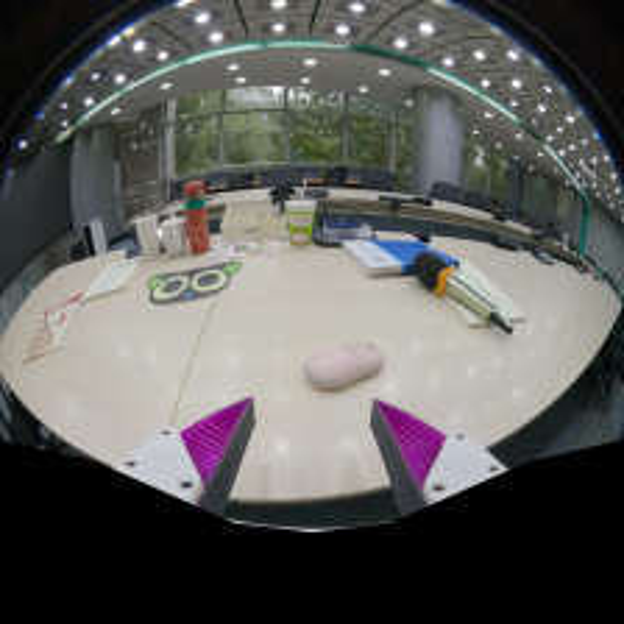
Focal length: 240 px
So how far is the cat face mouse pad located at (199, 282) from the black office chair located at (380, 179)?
123.9 inches
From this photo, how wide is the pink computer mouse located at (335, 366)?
1.8 inches
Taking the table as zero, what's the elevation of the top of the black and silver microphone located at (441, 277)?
2.6 inches
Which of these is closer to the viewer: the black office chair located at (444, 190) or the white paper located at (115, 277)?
The white paper
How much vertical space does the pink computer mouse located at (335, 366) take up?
1.1 inches
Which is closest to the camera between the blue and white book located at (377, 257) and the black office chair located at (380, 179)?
The blue and white book
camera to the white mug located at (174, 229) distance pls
23.8 inches
